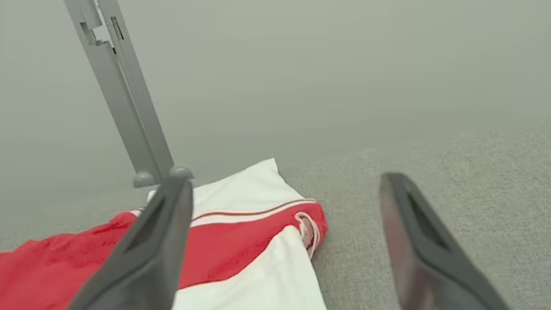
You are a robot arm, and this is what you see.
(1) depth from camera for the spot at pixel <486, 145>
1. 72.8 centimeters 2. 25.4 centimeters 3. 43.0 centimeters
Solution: 3. 43.0 centimeters
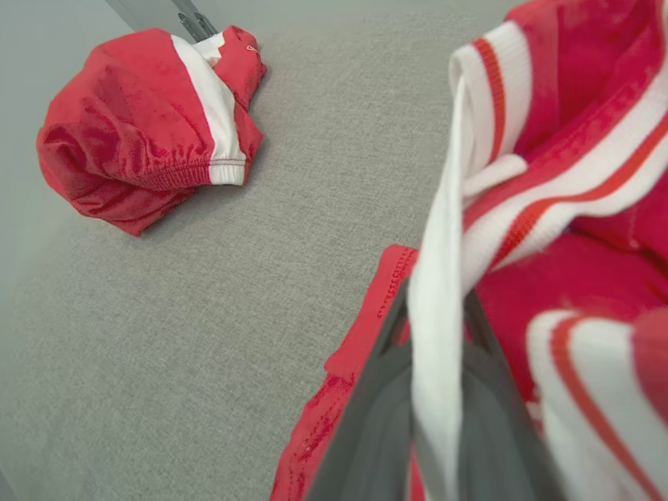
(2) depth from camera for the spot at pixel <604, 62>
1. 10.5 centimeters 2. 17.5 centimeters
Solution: 1. 10.5 centimeters
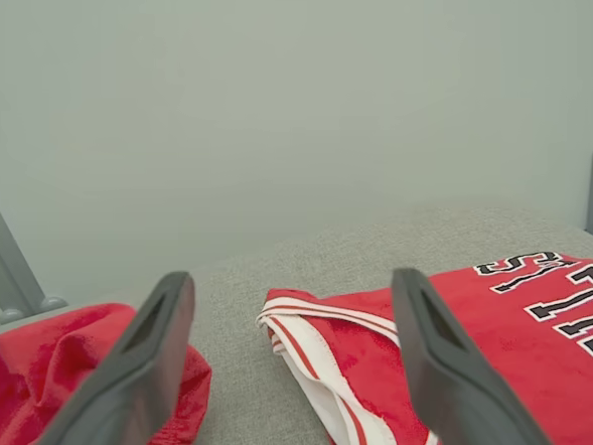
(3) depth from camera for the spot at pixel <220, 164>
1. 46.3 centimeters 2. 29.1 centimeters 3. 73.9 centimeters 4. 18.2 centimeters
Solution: 3. 73.9 centimeters
